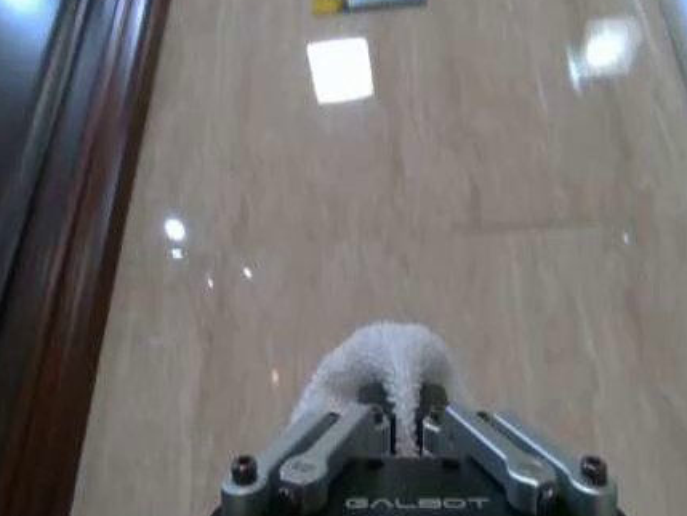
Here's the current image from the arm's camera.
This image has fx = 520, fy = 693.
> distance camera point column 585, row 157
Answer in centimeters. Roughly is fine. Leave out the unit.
43
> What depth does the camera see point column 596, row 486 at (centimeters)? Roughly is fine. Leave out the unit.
13
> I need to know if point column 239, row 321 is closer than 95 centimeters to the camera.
yes
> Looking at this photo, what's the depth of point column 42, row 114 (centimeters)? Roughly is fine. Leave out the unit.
68
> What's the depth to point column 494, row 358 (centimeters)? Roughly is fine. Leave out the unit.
38
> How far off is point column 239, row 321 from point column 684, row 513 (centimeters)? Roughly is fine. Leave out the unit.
33
